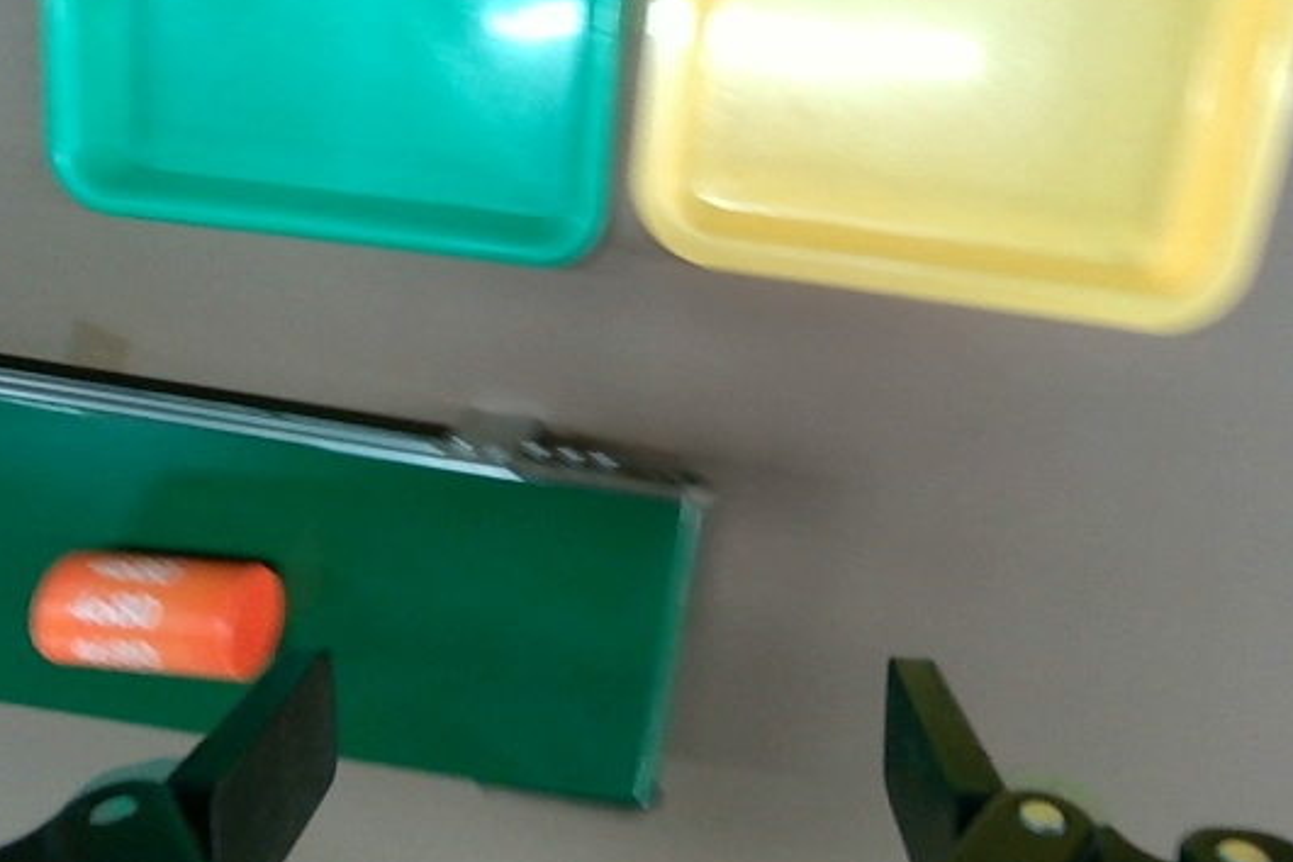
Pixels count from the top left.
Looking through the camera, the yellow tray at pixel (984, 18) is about 40.7 centimetres away.
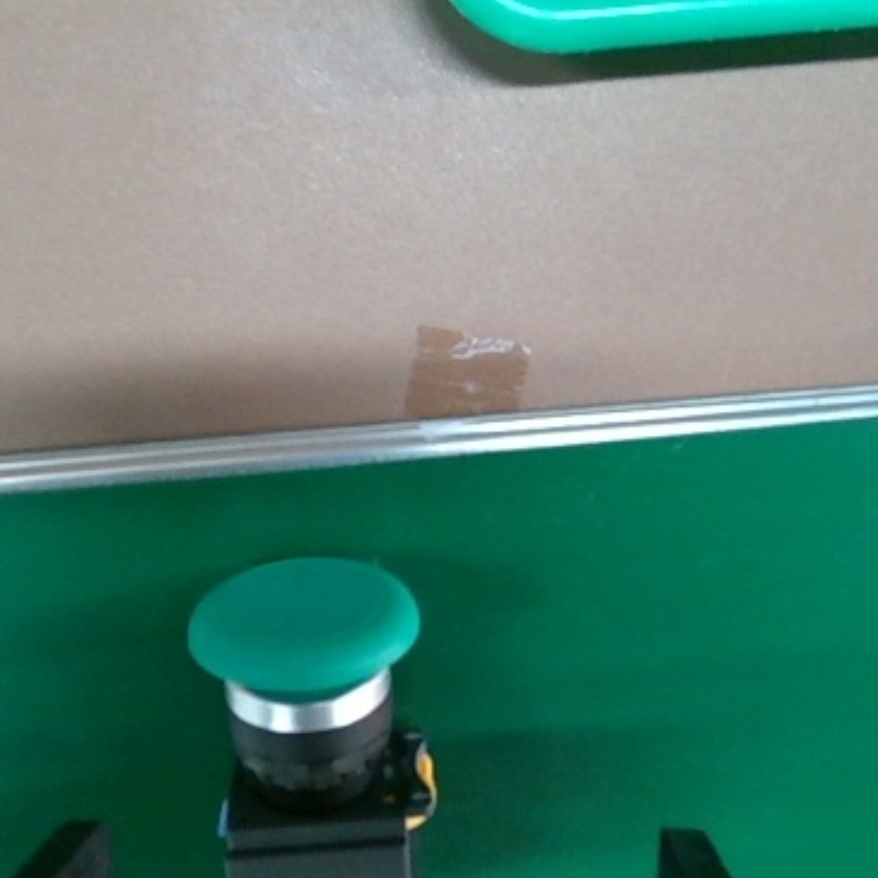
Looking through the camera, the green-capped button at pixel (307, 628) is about 15.9 centimetres away.
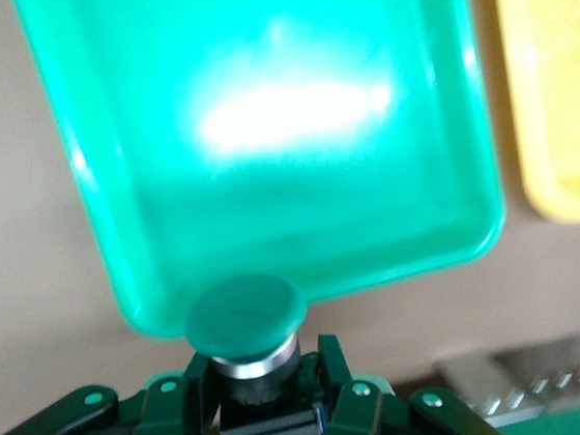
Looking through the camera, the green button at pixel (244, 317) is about 13.0 centimetres away.
